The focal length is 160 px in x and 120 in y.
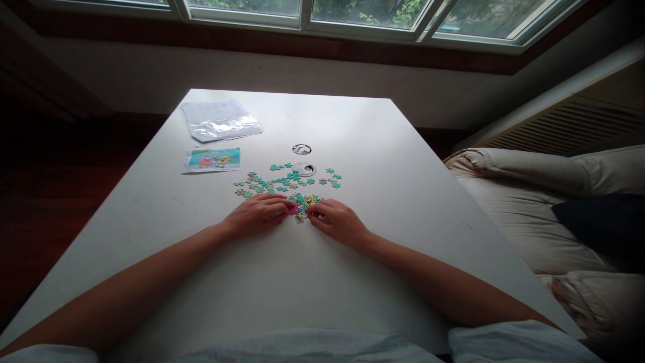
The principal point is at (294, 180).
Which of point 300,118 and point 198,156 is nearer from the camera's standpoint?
point 198,156

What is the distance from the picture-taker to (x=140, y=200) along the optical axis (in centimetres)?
36.3

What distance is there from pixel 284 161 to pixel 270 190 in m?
0.126

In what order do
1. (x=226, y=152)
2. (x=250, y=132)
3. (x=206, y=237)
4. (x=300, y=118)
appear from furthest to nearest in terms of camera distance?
(x=300, y=118), (x=250, y=132), (x=226, y=152), (x=206, y=237)

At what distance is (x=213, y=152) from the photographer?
1.529 feet

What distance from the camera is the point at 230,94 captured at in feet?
2.135

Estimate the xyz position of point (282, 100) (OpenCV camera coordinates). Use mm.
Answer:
(-51, -450, 662)

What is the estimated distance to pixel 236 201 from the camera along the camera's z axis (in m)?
0.372

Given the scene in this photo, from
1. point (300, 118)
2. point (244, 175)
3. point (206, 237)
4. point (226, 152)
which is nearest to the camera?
point (206, 237)

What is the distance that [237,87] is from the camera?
4.235ft

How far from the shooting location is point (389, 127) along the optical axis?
24.02 inches

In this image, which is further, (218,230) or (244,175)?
(244,175)

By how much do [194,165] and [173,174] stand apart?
0.057 m

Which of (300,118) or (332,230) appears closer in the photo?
(332,230)

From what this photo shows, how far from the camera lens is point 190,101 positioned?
0.615 meters

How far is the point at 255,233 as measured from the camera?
0.288 m

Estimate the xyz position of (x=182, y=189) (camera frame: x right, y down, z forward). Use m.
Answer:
(-0.275, 0.028, 0.386)

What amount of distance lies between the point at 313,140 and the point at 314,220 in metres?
0.353

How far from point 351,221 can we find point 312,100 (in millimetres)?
697

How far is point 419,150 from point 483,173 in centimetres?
92.8

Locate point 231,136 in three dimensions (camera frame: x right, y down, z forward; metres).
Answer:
(-0.204, -0.187, 0.506)

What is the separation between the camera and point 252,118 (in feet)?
1.865

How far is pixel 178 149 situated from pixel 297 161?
0.356m
